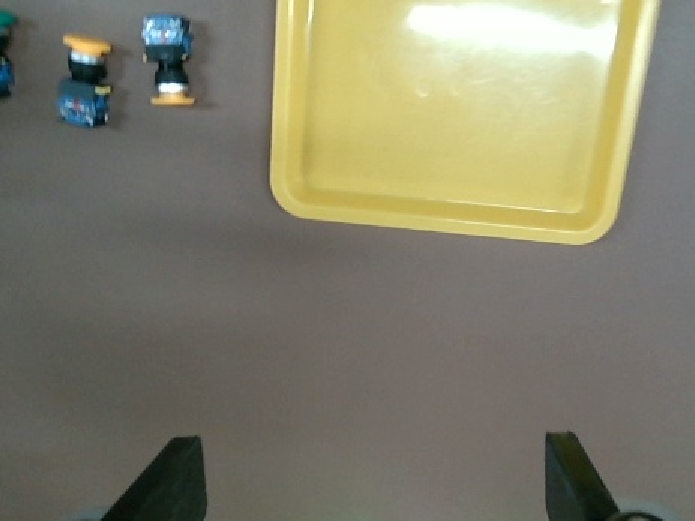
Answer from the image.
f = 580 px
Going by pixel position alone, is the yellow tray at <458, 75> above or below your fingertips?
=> above
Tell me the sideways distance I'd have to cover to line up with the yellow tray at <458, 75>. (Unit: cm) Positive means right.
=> +5.7
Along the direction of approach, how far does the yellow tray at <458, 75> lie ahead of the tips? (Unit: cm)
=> 40.6
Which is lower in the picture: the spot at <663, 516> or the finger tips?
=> the spot at <663, 516>
